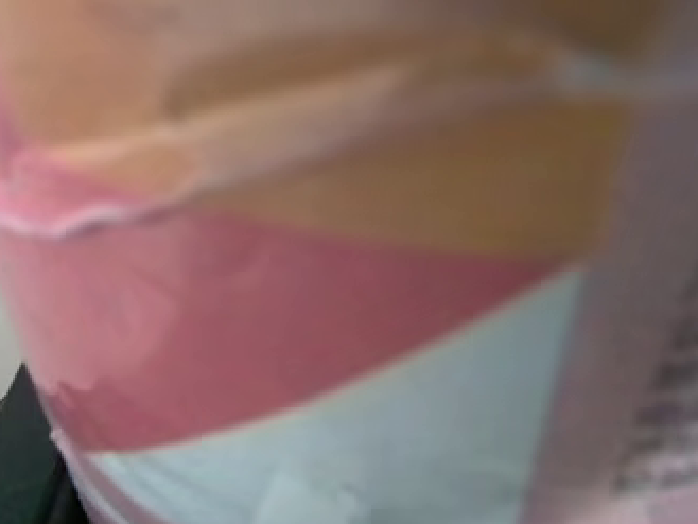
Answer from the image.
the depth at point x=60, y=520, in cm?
Looking through the camera, point x=60, y=520 is about 6.4 cm away.
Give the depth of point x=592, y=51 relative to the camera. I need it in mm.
The camera sees point x=592, y=51 at a depth of 40 mm.
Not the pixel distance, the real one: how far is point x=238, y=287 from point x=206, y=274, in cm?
The real-world distance between point x=238, y=287 and point x=206, y=274 is approximately 0.2 cm.
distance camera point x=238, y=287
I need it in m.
In camera coordinates, point x=238, y=287 has a depth of 0.048 m.
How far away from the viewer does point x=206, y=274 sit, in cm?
Relative to the camera, point x=206, y=274 sits at a depth of 4.8 cm.
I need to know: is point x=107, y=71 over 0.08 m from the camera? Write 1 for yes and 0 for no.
0
